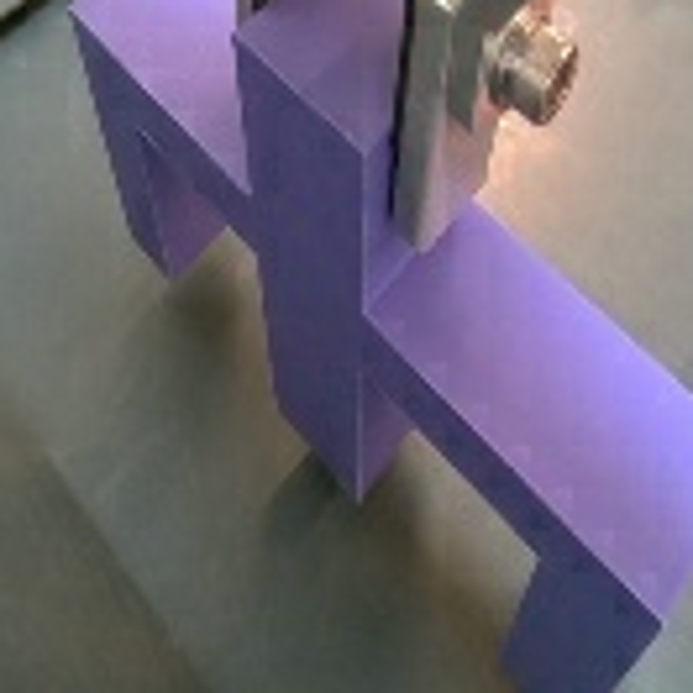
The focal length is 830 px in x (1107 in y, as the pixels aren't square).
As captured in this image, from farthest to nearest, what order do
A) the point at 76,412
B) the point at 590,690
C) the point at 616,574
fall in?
1. the point at 76,412
2. the point at 590,690
3. the point at 616,574

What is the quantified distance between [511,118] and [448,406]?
0.480 feet

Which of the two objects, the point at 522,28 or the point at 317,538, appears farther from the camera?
the point at 317,538

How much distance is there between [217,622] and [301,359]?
0.181 feet

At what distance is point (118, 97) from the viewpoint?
0.684 ft

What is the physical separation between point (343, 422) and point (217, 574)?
0.152 ft

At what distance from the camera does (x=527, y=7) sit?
0.118 m

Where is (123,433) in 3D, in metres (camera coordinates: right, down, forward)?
(-0.064, 0.018, 0.233)

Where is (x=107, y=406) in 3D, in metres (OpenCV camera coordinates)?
(-0.069, 0.013, 0.237)

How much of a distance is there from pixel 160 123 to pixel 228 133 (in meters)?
0.021

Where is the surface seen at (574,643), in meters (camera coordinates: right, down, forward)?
(0.046, 0.045, 0.172)

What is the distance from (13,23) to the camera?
12.03 inches

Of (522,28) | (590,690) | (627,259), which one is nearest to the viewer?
(522,28)

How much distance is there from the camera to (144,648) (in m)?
0.192

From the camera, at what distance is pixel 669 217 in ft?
0.869

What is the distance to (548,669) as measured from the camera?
0.189 m

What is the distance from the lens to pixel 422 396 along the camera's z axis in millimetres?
165

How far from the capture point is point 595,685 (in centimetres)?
17.5

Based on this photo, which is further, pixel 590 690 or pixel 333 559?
pixel 333 559

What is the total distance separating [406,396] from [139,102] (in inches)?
3.42

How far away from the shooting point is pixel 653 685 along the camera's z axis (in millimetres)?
205

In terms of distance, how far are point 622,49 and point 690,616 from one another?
157 millimetres

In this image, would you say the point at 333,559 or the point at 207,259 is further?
the point at 207,259
